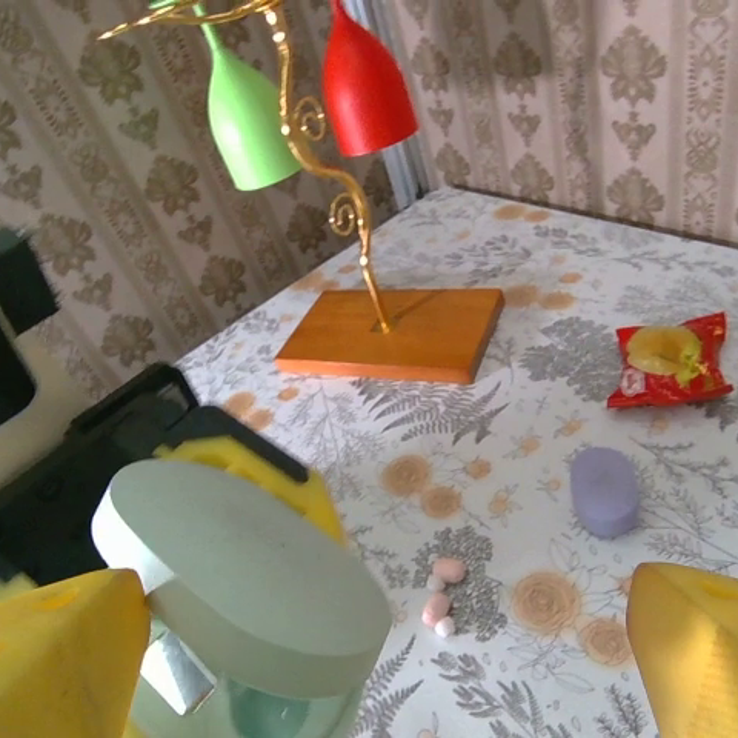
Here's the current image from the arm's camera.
If one sentence says the lilac pebble case at (603,489) is not left of centre and another says the lilac pebble case at (603,489) is not right of centre, which sentence is correct, the second or the first? Answer: the first
To get the lilac pebble case at (603,489) out of the picture by the shortest sideways route, do I slide it left or right? Answer: right
